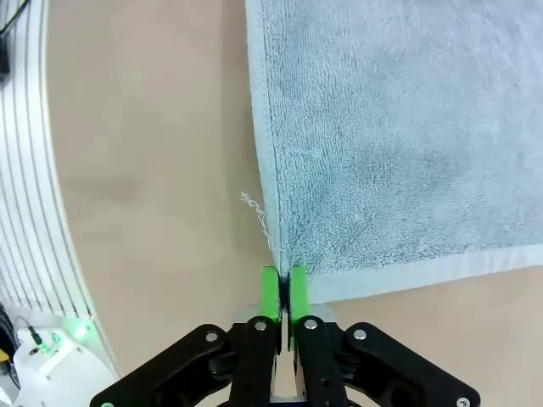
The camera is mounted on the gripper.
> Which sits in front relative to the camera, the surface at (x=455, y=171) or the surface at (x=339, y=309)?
surface at (x=455, y=171)
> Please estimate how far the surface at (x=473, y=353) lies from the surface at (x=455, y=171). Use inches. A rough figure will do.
7
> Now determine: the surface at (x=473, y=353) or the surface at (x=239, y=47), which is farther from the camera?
surface at (x=473, y=353)
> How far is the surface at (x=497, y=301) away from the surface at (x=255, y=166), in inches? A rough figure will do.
8
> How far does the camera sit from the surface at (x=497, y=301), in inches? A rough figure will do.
7
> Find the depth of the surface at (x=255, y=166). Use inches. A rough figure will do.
6
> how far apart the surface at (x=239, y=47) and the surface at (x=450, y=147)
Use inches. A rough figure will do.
5
